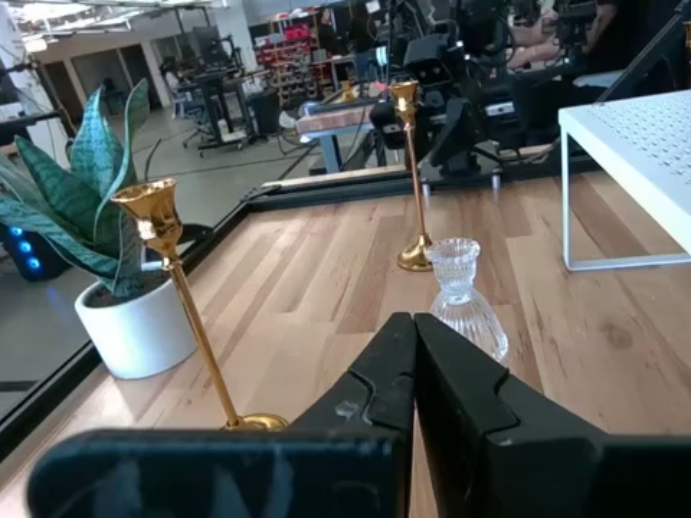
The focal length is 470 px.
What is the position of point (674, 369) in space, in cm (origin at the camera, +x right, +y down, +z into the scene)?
(22.3, 7.5, 30.1)

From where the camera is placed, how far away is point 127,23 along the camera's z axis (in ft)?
12.458

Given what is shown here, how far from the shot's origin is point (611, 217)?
0.515 m

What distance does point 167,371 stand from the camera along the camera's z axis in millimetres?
437

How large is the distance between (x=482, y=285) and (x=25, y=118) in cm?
398.8

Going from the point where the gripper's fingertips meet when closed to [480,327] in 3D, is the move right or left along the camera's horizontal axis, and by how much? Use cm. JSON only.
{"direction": "right", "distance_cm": 9.0}

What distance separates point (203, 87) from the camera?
13.268 ft

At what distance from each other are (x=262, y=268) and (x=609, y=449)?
0.583 metres

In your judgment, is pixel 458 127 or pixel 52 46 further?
pixel 52 46

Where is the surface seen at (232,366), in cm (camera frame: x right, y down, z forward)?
(-10.2, 9.7, 42.6)

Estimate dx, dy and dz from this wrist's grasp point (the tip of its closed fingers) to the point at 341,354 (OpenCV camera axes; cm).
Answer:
(-1.9, 6.3, 29.6)

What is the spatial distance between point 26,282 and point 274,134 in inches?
86.41

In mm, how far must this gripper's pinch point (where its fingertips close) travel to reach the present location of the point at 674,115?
290

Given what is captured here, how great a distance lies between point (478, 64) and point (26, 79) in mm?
3984

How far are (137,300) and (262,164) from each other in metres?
3.159

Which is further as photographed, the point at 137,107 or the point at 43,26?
the point at 43,26

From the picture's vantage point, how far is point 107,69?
3.860 metres

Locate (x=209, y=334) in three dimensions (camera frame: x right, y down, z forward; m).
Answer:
(-0.139, 0.078, 0.485)

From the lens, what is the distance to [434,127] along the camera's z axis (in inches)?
21.30

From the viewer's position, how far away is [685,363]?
0.304m

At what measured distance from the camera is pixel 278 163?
3.397 metres

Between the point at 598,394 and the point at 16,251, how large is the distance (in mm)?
3760

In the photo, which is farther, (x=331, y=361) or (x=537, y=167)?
(x=537, y=167)

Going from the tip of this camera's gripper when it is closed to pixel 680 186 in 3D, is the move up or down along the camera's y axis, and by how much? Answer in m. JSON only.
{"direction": "up", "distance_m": 0.052}

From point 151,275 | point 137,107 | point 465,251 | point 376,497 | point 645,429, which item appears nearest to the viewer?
point 376,497

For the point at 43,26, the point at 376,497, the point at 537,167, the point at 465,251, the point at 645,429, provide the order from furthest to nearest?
the point at 43,26
the point at 537,167
the point at 465,251
the point at 645,429
the point at 376,497

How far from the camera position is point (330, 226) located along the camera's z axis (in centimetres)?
68.5
